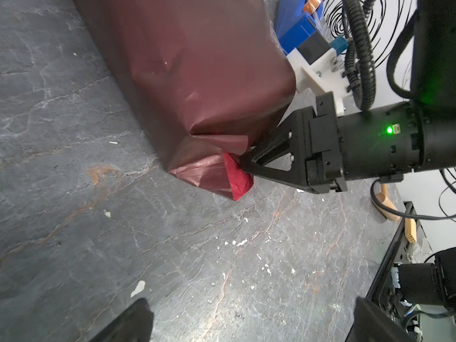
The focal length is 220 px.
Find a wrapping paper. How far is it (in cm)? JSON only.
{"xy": [200, 67], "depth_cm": 15.6}
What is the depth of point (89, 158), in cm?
15.8
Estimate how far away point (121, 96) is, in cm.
18.5
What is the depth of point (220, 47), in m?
0.167
